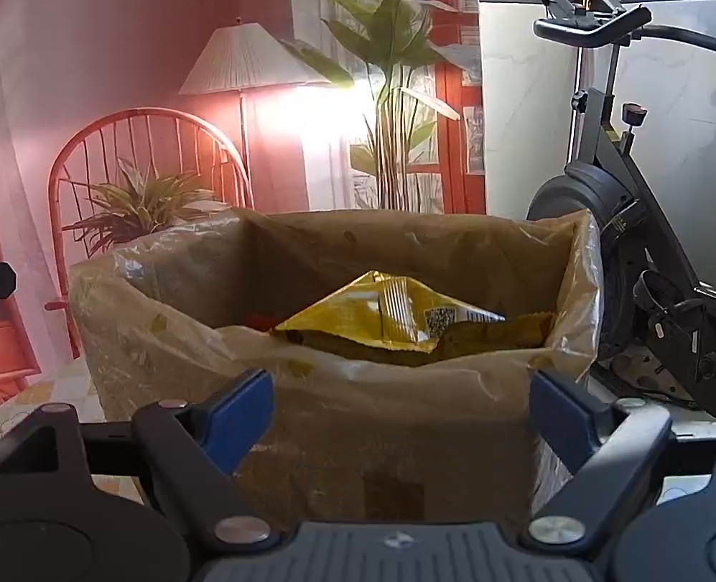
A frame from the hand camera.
- quick q: the surface at 363,451 under 0.1 m from the cam?
- no
- quick q: the surface at 415,253 under 0.56 m from the cam?
- yes
- quick q: the lined cardboard box at 330,417 under 0.4 m from the cam?
- yes
- quick q: the yellow snack packet at 394,320 under 0.1 m from the cam?
- no
- quick q: the surface at 497,463 under 0.075 m from the cam?
- no
- quick q: the surface at 358,49 under 0.4 m from the cam?
- no
- Not the pixel distance, the real one: how far is the surface at 157,23 from the lined cardboard box at 330,417?
- 0.894 m
